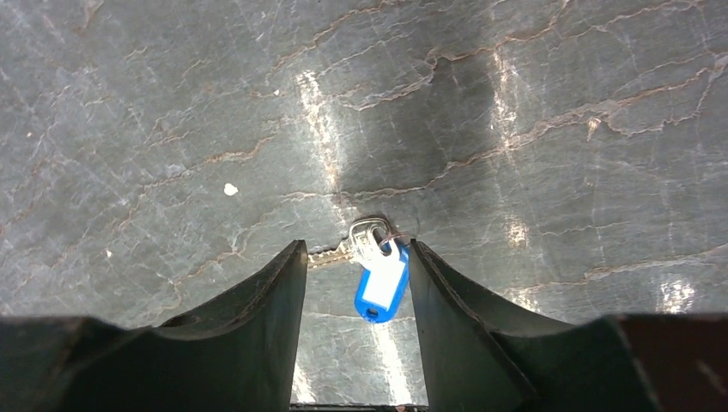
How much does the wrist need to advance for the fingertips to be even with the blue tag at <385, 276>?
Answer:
0.7 centimetres
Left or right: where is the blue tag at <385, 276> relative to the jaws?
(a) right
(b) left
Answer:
a
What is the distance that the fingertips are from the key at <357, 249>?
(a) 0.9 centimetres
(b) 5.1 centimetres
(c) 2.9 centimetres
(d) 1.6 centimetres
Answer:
c
